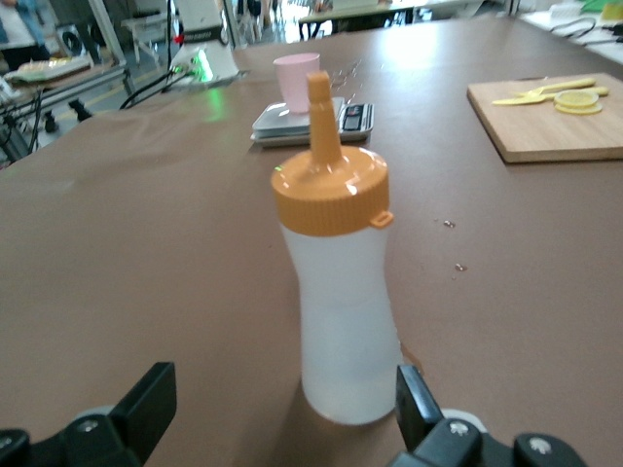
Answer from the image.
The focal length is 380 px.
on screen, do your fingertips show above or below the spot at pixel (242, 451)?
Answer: above
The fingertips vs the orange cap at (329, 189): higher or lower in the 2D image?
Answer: lower
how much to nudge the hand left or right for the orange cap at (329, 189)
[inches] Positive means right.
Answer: 0.7
